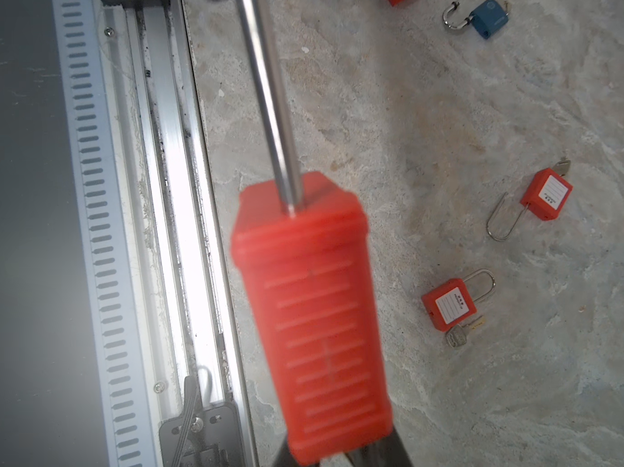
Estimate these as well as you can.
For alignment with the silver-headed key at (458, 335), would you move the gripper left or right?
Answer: right
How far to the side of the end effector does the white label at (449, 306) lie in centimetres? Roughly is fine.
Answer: right 13
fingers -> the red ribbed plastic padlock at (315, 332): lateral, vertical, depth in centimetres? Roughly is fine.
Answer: left 0 / up 5 / back 2
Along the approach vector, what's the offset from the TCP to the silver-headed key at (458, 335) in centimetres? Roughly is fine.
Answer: 20
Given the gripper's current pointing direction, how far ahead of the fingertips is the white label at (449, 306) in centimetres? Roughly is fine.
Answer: 20
